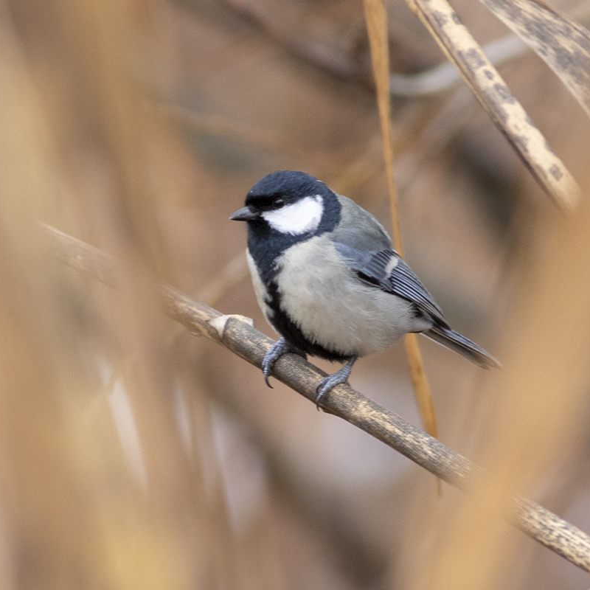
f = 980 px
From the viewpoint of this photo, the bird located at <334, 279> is 15.0in away.
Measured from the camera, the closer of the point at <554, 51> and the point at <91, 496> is the point at <91, 496>.
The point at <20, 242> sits 7.2in from the camera.
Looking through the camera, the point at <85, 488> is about 7.3in away.
